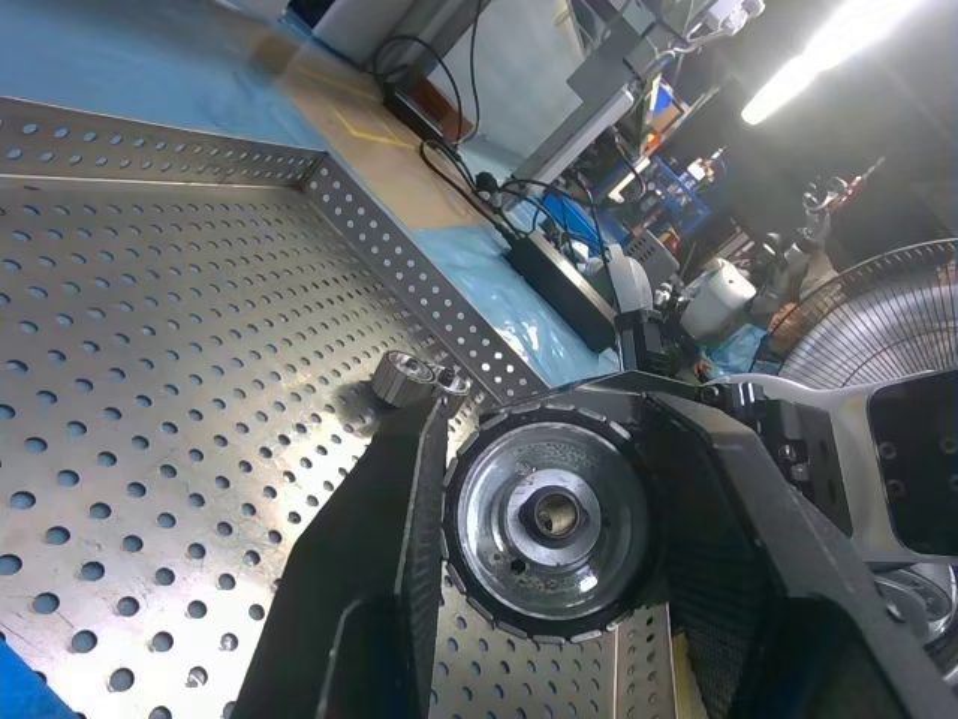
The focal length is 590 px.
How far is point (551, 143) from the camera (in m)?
0.96
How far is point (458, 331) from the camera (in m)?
0.48
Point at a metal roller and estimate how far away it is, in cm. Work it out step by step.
Location: (404, 381)
Edge pixels: (392, 405), (415, 358)
Size in the image = √((415 - 392)² + (405 - 358)²) = 52 px
Actual size ≈ 3.2 cm
Depth = focal length · actual size / size in the image = 590 · 3.2 / 52 = 36.3 cm
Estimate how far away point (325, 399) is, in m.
0.31
